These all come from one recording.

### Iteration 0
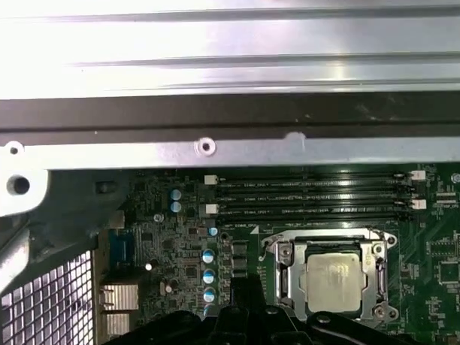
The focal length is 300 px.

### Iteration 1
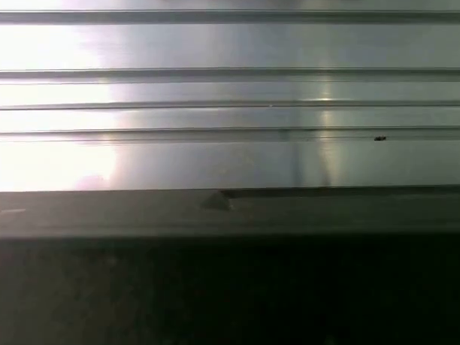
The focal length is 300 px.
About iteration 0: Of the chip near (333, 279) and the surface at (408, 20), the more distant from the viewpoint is the surface at (408, 20).
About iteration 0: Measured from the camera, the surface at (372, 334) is 9.8 centimetres away.
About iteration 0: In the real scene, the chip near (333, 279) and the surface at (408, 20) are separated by 22.3 centimetres, point to point.
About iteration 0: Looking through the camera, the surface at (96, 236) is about 19.4 centimetres away.
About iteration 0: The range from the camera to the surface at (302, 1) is 24.9 centimetres.
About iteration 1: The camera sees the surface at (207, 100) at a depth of 20.2 centimetres.
